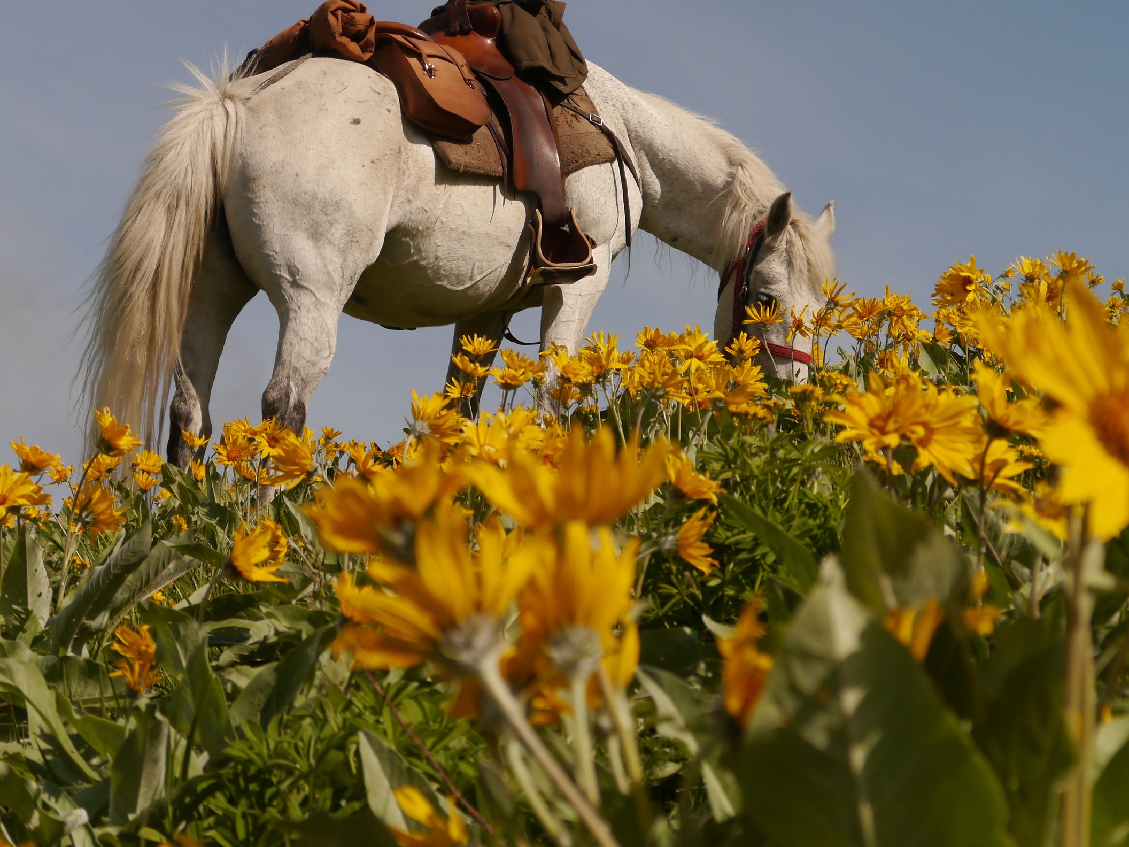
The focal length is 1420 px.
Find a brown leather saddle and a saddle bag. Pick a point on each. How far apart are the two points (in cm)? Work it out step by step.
Brown leather saddle: pixel (518, 138), depth ≈ 391.3 cm
Saddle bag: pixel (430, 81), depth ≈ 366.7 cm
Difference in the image plane ≈ 24.2 cm
Depth difference = 391.3 - 366.7 = 24.6 cm
Straight-line distance = sqrt(difference in the image plane^2 + depth difference^2) = sqrt(24.2^2 + 24.6^2) = 34.5 cm
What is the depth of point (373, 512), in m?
1.116
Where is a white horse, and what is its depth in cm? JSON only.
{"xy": [395, 233], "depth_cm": 371.9}
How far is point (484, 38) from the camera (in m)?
4.224
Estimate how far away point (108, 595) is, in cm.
187.3
